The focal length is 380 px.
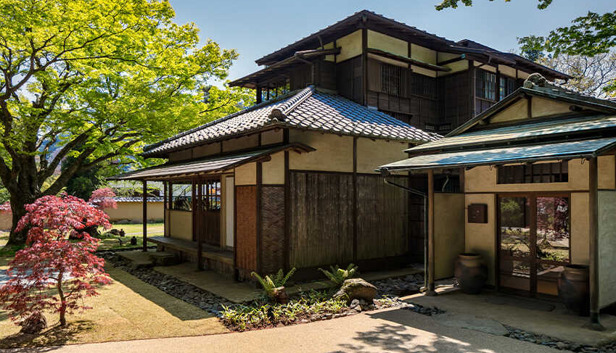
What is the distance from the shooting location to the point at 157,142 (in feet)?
56.9

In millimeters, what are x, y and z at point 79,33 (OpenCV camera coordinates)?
(-7918, -4953, 13283)

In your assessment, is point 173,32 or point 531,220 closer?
point 531,220

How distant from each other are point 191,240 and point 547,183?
11.0 meters

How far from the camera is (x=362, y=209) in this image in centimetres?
1083

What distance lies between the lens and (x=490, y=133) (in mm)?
8937

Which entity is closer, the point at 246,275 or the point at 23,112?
the point at 246,275

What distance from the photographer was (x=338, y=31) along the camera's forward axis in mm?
13575

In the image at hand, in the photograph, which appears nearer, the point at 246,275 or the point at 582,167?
the point at 582,167

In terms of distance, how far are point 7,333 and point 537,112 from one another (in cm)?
1114

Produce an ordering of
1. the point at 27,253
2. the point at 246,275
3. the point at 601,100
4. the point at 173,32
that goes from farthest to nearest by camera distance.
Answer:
the point at 173,32 → the point at 246,275 → the point at 601,100 → the point at 27,253

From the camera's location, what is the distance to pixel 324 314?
23.8 ft

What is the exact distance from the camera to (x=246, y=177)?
9792mm

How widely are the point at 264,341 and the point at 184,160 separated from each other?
10168 mm

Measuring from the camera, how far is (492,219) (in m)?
8.73

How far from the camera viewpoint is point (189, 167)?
11.0 metres

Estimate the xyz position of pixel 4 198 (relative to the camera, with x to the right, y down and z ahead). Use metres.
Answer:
(-22.35, 1.65, 28.34)

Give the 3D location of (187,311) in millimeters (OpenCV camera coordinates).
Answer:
(-2390, 2677, 7616)

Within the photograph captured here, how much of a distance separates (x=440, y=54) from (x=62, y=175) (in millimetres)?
17699

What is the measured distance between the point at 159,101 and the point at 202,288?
9.54 meters

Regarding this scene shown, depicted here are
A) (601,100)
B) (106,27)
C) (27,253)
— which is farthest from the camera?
(106,27)

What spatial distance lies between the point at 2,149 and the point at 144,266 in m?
9.63

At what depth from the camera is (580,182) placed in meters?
7.33
